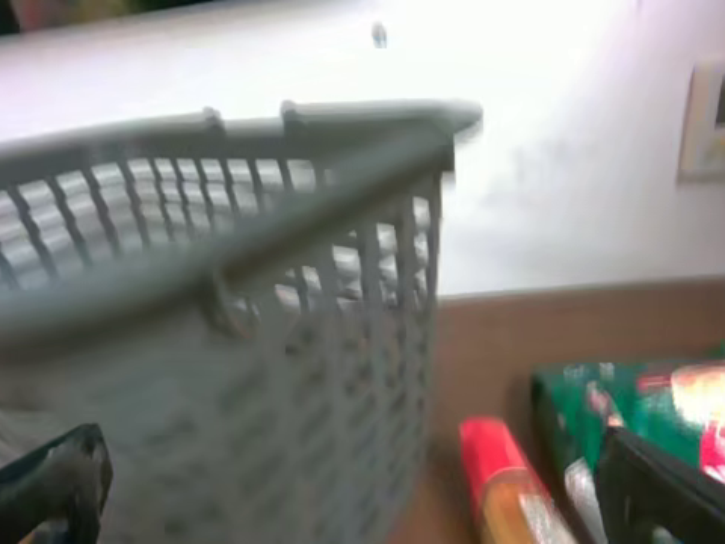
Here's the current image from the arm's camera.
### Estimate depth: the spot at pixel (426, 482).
Roughly 15.3 inches

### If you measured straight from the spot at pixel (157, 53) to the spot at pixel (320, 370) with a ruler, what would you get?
Roughly 20.3 inches

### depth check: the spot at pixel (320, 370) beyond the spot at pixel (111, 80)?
No

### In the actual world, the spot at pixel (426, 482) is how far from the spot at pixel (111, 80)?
Roughly 22.2 inches

